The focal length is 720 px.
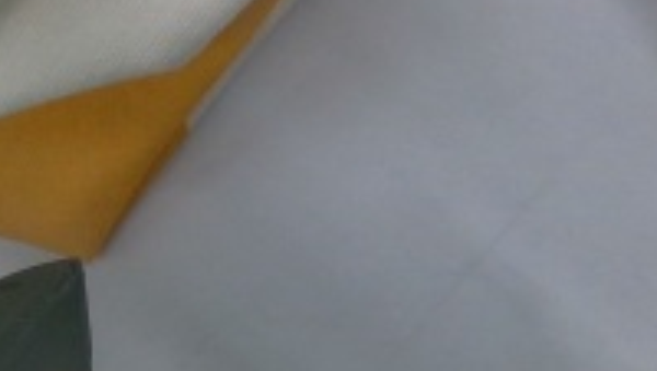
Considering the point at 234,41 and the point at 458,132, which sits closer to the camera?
the point at 234,41

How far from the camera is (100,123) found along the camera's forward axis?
0.142 m

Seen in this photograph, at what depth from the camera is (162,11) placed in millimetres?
112

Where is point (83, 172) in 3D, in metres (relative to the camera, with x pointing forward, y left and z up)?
(0.148, 0.051, 0.003)

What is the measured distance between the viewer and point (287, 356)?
17.0 centimetres

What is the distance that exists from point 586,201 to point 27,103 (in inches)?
4.72

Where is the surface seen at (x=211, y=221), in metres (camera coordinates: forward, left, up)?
(0.169, 0.028, -0.009)

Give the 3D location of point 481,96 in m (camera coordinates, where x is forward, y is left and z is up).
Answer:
(0.165, -0.035, 0.020)

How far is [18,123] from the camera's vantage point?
141 millimetres

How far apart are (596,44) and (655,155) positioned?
0.029m

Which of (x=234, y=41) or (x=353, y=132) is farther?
(x=353, y=132)

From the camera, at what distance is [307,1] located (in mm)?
165

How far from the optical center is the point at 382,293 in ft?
0.552

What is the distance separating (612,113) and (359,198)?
0.197 feet

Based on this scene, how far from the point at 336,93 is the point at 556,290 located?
0.069 m

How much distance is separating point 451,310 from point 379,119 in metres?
0.048

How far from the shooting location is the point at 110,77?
11.5 cm

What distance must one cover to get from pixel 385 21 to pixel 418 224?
0.047 metres

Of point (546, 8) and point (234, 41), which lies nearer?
point (234, 41)

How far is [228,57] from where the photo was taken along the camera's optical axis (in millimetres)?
143

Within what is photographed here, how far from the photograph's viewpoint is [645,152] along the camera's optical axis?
0.538 feet
